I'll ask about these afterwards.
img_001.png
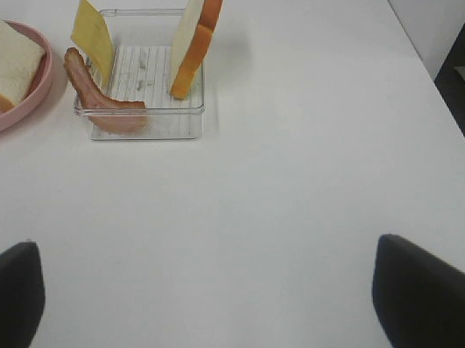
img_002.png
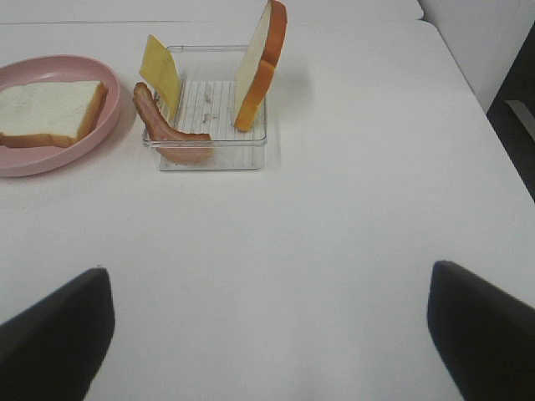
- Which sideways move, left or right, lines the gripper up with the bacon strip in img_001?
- Left
